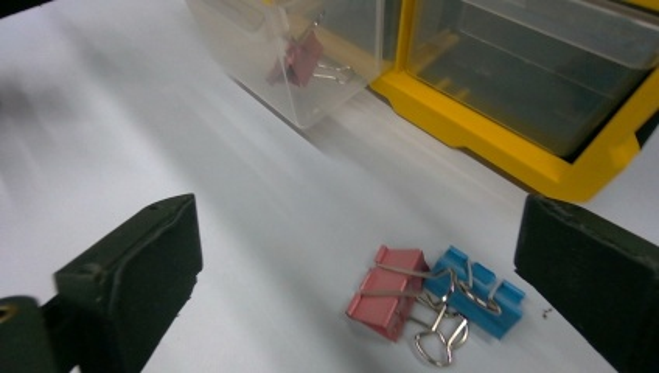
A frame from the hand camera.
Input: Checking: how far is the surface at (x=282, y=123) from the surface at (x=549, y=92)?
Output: Around 16.6 centimeters
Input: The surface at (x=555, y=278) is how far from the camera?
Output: Around 8.1 centimeters
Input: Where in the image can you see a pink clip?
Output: (x=389, y=294)
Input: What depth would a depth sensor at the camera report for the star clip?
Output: Not in view
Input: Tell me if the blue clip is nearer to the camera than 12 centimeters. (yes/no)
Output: No
